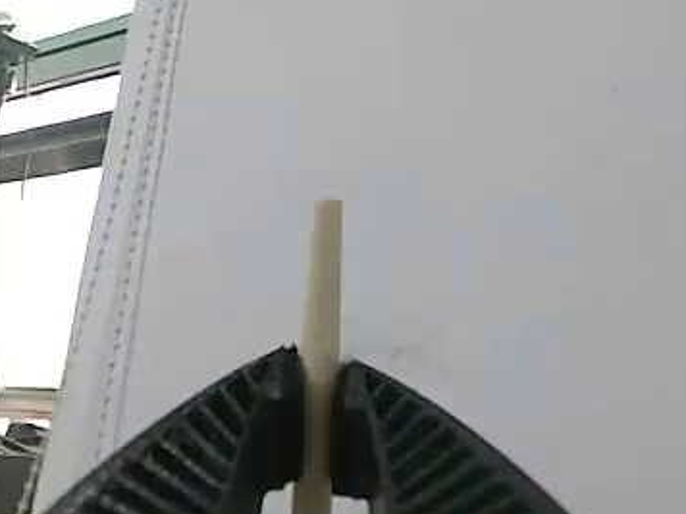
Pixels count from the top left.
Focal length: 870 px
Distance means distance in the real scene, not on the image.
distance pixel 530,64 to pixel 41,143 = 59.2 cm
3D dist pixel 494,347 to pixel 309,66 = 25.2 cm
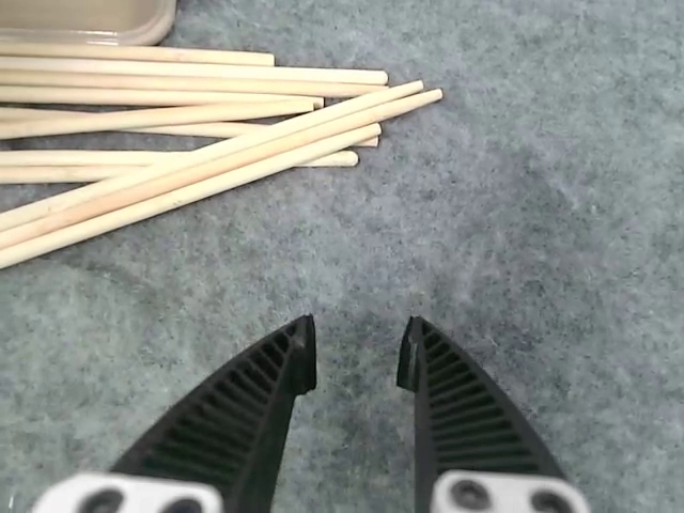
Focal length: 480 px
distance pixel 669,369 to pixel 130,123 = 20.3 cm
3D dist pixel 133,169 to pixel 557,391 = 16.0 cm
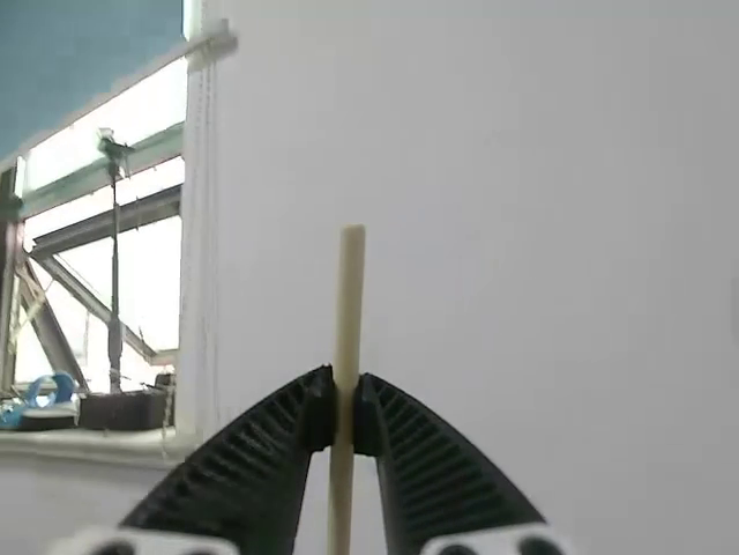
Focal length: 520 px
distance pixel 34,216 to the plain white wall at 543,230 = 108.9 cm
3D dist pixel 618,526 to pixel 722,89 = 31.7 cm
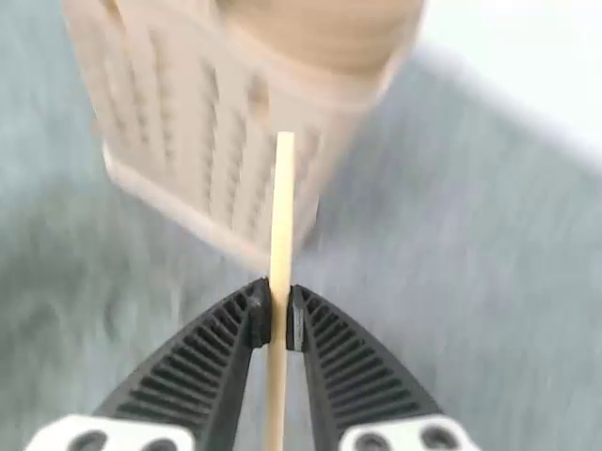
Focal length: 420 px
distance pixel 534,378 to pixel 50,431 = 30.3 cm
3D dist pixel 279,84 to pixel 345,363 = 11.1 cm
